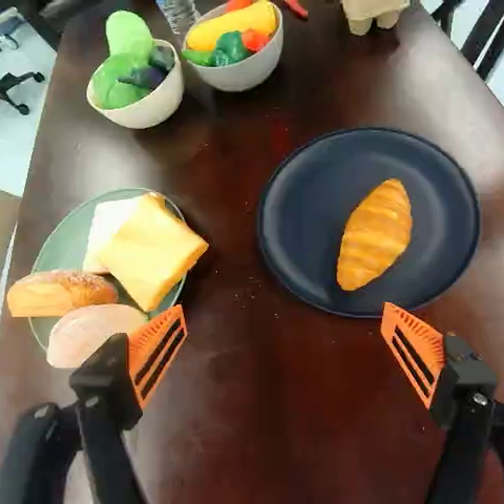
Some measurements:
1. Would the croissant make it through a 5 cm-wide passage? Answer in JSON.
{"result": false}
2. length the croissant please
(Unit: cm) Answer in JSON.
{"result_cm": 11.9}
3. Can you estimate how far the browned roll at column 62, row 292 is from the dark plate at column 305, row 253, in cm? Answer in JSON.
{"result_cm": 30.0}
4. Guess how far the table is from the lens. (Unit: cm) Answer in JSON.
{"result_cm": 26.9}
5. Tell me the distance between the camera and the dark plate at column 305, row 253. (Unit: cm) Answer in JSON.
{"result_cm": 31.3}
6. Out of the bottle and the browned roll at column 62, row 292, which one is the farther away? Answer in JSON.
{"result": "bottle"}
